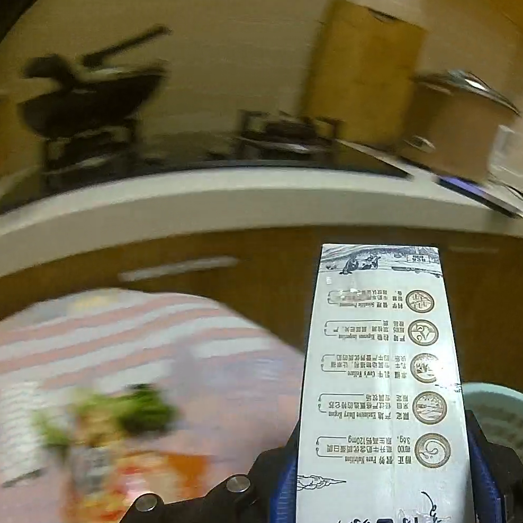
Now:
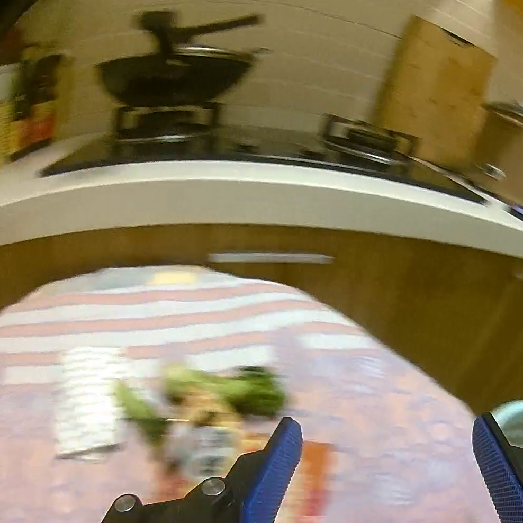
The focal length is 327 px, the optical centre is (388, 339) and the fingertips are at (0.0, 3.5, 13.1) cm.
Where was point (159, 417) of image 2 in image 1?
[68, 441]
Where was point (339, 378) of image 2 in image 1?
[230, 385]
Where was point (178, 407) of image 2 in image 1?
[82, 430]
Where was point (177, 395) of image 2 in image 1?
[83, 418]
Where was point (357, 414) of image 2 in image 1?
[242, 421]
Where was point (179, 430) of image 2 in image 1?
[73, 453]
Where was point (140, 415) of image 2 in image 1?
[56, 440]
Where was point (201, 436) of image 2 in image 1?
[90, 457]
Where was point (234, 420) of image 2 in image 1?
[118, 439]
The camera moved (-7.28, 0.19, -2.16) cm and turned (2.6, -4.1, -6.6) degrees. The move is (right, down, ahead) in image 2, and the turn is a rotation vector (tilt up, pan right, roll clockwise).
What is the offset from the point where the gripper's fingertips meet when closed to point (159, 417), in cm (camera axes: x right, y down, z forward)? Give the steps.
In image 1: (68, 441)
Lens distortion: too large to triangulate
Depth by eye: about 17.1 cm
Right of the camera: about -15.0 cm
Down from the camera: about 5.1 cm
From the fingertips = (right, down, depth) - fingertips = (-15.0, 5.1, 17.1) - (0.0, 3.5, 13.1) = (-15.0, 1.6, 4.0) cm
Between the fingers? no
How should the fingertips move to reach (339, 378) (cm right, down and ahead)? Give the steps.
In image 1: (230, 385)
Lens distortion: too large to triangulate
Depth by eye: about 26.6 cm
Right of the camera = (x - centre x) * depth / focal length = (339 - 388) * 26.6 / 327 = -4.0 cm
Down from the camera = (y - centre y) * depth / focal length = (378 - 339) * 26.6 / 327 = 3.2 cm
From the fingertips = (right, down, depth) - fingertips = (-4.0, 3.2, 26.6) - (0.0, 3.5, 13.1) = (-4.0, -0.3, 13.5) cm
Between the fingers? no
